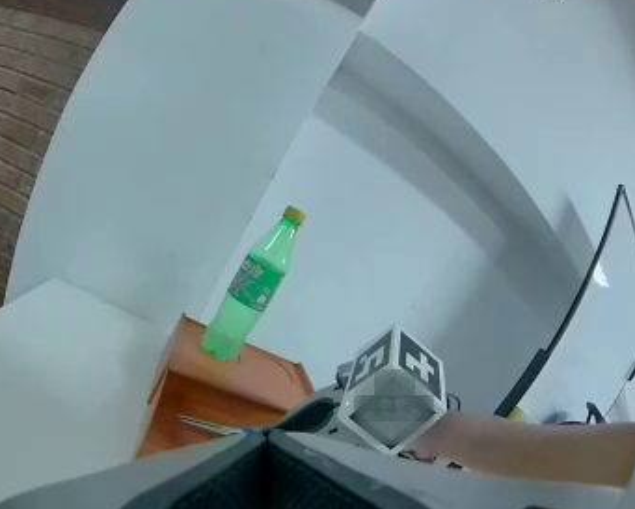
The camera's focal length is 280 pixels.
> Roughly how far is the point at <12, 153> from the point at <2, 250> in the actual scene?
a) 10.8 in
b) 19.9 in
a
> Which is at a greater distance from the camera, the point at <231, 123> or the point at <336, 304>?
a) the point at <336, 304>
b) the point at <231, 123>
a
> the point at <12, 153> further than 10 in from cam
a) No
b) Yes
b
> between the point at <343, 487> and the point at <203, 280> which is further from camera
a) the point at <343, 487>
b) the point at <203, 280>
b
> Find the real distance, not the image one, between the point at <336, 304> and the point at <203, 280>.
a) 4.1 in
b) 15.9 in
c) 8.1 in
b
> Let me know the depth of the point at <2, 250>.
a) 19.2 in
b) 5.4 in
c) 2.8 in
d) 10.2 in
a
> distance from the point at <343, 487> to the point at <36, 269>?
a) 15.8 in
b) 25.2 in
b
